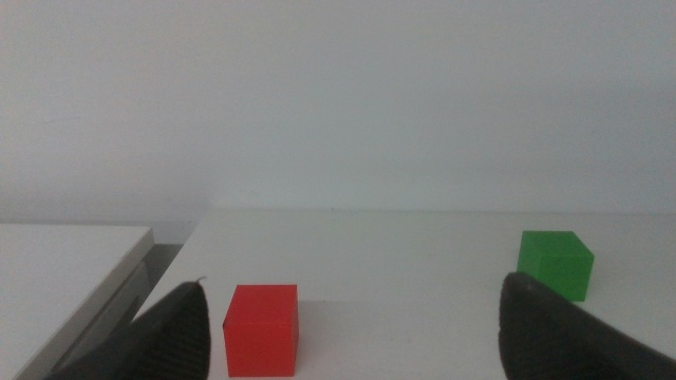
<question>how far to the red cube at pixel (260,329) from gripper tips in each direction
Round it. Reply in plain English.</question>
<answer>2 inches to the left, 6 inches down and 7 inches forward to reach the red cube at pixel (260,329).</answer>
<question>I need to center on the green cube at pixel (555,263). Shift left or right? Reply in plain English.</question>
<answer>right</answer>
<question>Robot self-check: advance 5.7 inches in gripper direction; still short of the green cube at pixel (555,263)?</question>
<answer>Yes.</answer>
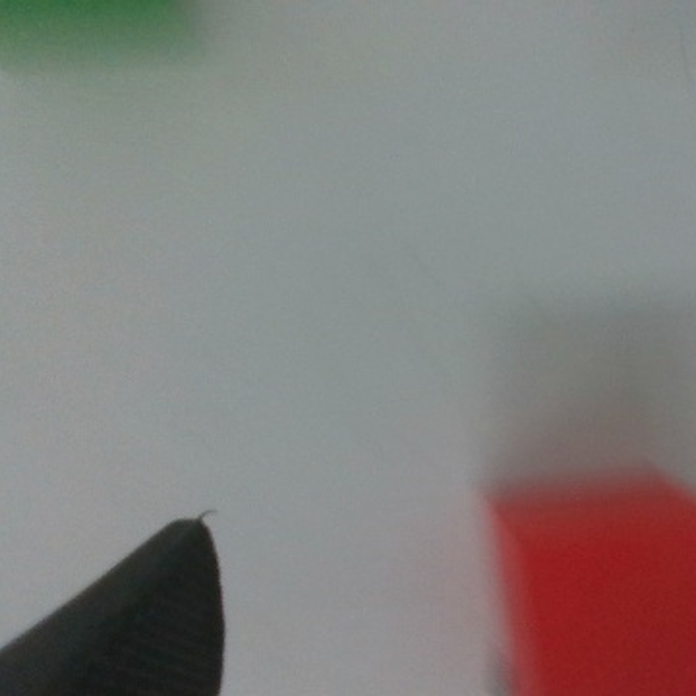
<question>I need to center on the red cube at pixel (619,584). Shift left or right? Reply in plain English.</question>
<answer>right</answer>
<question>Robot self-check: advance 5 inches in gripper direction; still short of the red cube at pixel (619,584)?</question>
<answer>No.</answer>
